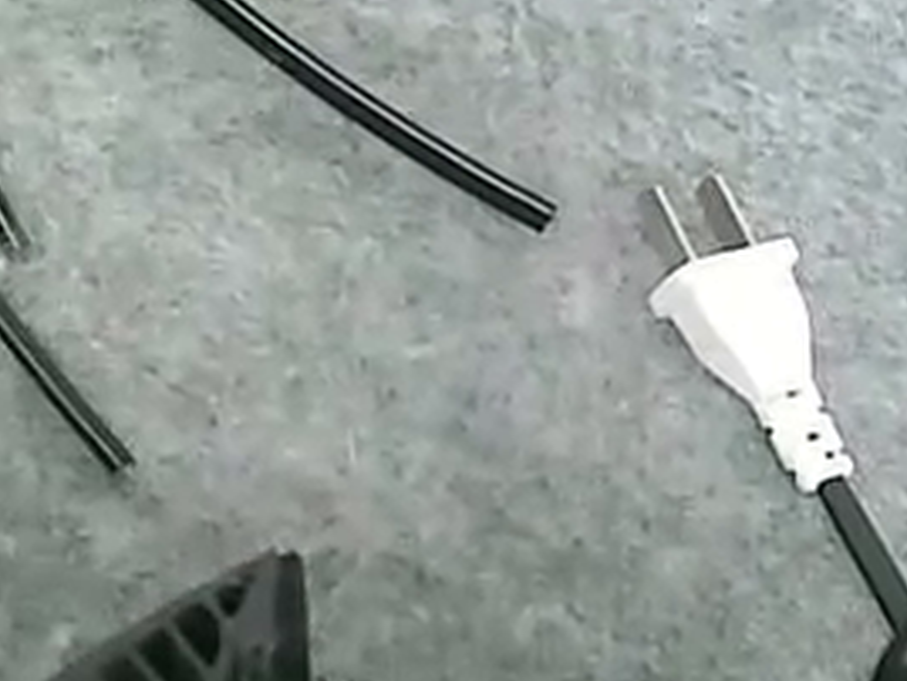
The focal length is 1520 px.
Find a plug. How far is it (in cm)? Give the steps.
Position in the image: (733, 294)
Opposite edges: (709, 368), (801, 290)
Span in pixels = √((801 - 709)² + (368 - 290)²) = 121 px
Actual span ≈ 1.9 cm
Depth = focal length · actual span / span in pixels = 1520 · 1.9 / 121 = 23.9 cm
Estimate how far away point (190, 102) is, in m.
0.229
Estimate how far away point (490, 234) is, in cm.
23.7
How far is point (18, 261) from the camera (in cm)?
20.5
